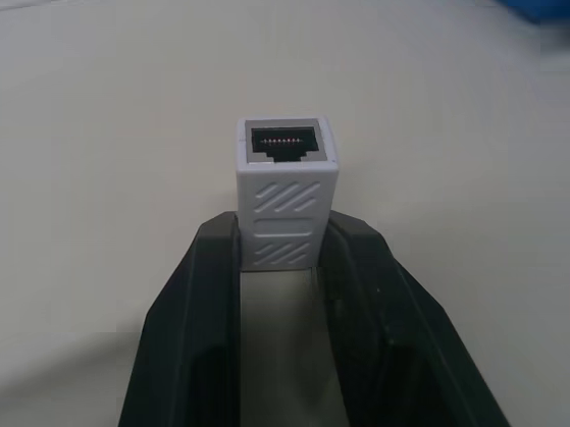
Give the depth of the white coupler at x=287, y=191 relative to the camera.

Roughly 80 mm

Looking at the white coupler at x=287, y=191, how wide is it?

Roughly 19 mm

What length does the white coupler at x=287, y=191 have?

Roughly 35 mm

